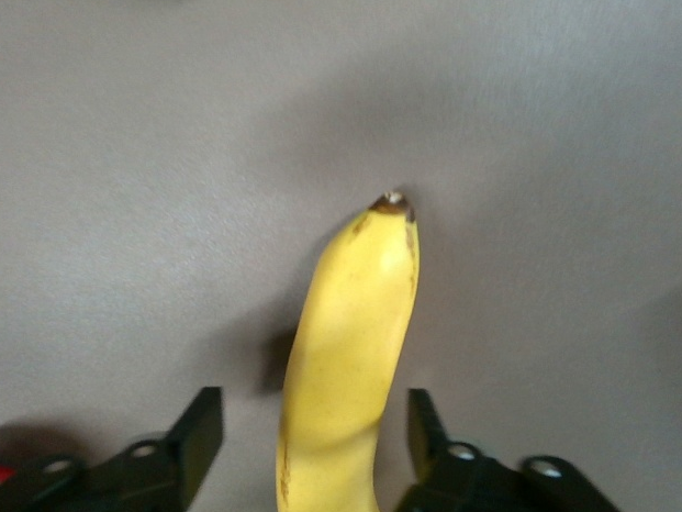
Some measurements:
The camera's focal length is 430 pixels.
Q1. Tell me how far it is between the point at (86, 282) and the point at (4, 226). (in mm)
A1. 37 mm.

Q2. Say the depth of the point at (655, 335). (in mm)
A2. 172 mm.

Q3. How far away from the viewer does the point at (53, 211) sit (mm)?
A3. 164 mm.

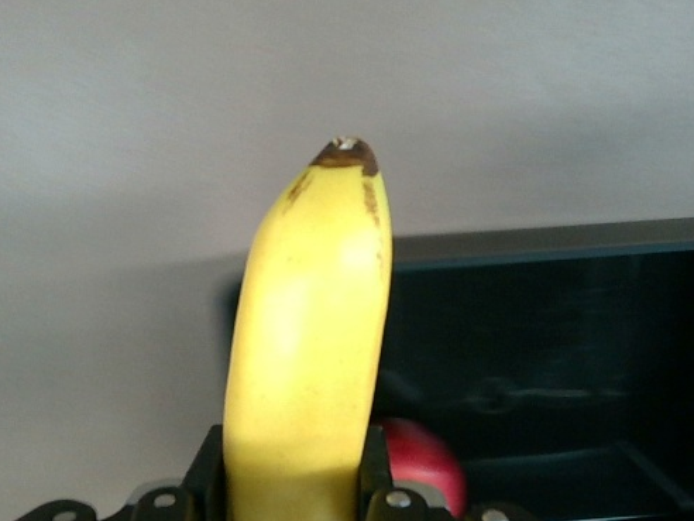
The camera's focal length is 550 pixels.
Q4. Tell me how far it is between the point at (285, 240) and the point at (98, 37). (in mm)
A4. 250 mm.

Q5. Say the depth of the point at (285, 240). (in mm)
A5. 126 mm.

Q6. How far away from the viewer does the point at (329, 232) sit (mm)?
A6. 124 mm.

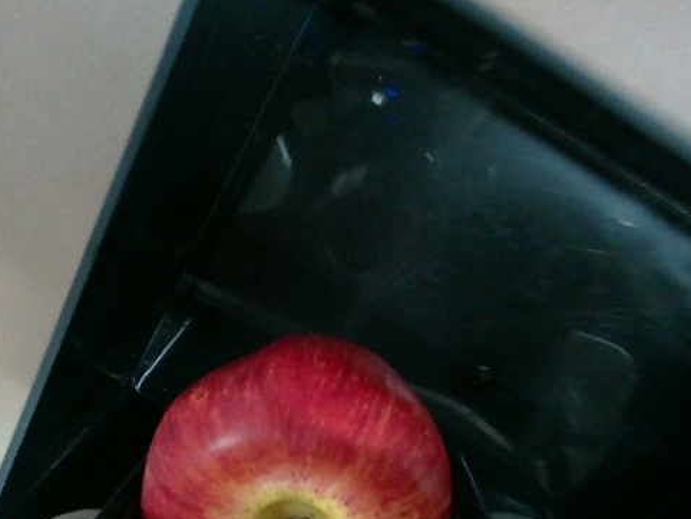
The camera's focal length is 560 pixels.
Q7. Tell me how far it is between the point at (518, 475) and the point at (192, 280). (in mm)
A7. 194 mm.

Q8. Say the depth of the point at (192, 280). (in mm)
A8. 269 mm.

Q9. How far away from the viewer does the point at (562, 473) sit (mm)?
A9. 281 mm.

